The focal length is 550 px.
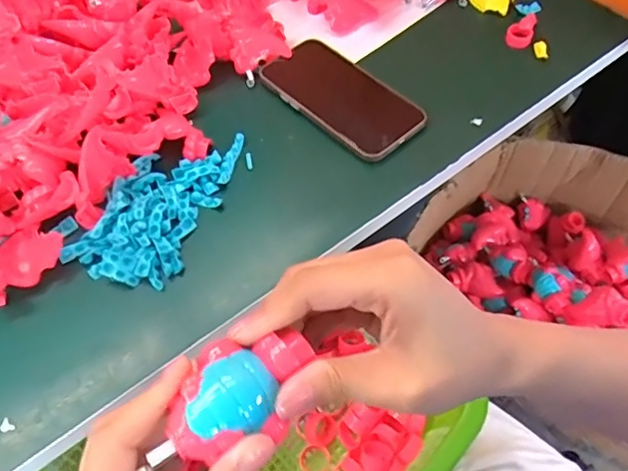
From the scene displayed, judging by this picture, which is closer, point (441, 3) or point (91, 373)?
point (91, 373)

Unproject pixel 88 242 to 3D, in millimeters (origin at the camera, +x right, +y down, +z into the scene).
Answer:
(-178, 6, 437)

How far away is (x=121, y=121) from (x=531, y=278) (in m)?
0.568

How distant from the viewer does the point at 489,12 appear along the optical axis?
0.599 m

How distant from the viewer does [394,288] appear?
0.751 ft

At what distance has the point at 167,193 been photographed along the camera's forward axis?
0.460m

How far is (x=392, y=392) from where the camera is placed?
8.90 inches

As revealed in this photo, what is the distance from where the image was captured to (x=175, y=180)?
47.2 cm

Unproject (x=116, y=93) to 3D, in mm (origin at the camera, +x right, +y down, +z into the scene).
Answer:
(-179, -128, 500)

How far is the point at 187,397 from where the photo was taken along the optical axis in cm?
22.0

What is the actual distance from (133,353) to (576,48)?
19.80 inches

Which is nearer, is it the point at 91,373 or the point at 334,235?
the point at 91,373

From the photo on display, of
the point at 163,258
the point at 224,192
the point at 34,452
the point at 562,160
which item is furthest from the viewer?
the point at 562,160

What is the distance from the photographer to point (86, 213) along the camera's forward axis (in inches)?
17.42

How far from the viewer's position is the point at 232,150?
0.494 meters

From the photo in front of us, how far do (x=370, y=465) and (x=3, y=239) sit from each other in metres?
0.343

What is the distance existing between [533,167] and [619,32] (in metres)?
0.303

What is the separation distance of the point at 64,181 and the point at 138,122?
98 mm

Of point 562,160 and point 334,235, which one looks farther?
point 562,160

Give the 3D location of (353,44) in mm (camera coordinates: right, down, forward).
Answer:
(42, -202, 586)

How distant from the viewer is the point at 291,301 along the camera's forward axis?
23.4 cm

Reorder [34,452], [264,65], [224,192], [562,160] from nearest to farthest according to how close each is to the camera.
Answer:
[34,452]
[224,192]
[264,65]
[562,160]
